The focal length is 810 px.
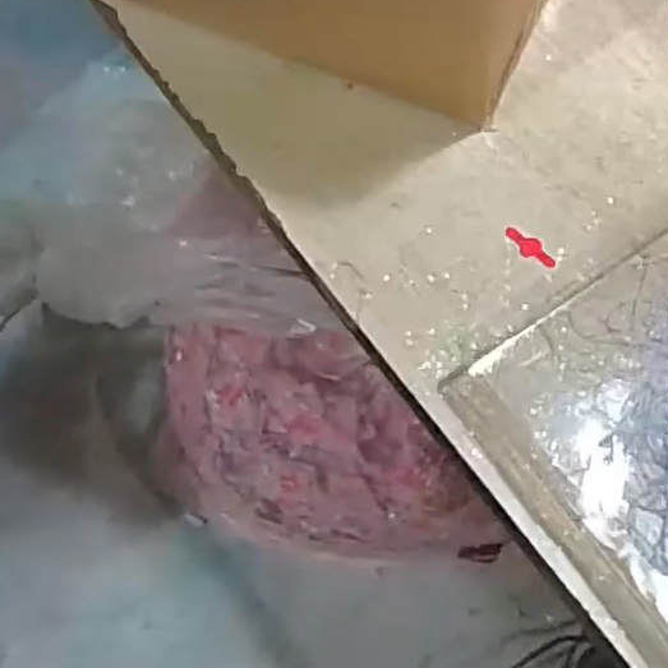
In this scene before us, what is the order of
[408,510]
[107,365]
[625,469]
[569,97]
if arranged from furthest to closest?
1. [107,365]
2. [408,510]
3. [569,97]
4. [625,469]

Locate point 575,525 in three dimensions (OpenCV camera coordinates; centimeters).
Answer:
(10.6, 8.3, 34.9)

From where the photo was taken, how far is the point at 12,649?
1.074 metres

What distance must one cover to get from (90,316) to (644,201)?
0.770m

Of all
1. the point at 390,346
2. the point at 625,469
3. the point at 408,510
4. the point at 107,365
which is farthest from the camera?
the point at 107,365

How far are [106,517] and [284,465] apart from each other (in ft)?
1.152

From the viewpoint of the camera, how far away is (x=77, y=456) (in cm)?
112.0

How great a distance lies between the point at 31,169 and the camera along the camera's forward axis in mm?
1277

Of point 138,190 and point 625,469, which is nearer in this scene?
point 625,469

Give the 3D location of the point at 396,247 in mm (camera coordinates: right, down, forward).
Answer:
(33, -45, 417)

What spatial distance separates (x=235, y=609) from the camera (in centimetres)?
104.1

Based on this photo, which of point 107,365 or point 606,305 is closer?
point 606,305

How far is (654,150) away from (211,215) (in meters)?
0.517

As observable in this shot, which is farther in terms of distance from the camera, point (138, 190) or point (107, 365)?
point (107, 365)

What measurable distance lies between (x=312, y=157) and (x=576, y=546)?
24.5cm

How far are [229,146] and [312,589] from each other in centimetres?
69.8

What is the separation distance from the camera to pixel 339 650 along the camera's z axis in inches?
39.65

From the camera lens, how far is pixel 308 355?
0.834 m

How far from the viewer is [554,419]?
36.5cm

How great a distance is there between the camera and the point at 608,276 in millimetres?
388

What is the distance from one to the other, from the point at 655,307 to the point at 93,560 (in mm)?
896

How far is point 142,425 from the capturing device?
1.111 meters

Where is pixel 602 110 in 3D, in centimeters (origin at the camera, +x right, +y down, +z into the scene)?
(15.2, -12.7, 43.8)
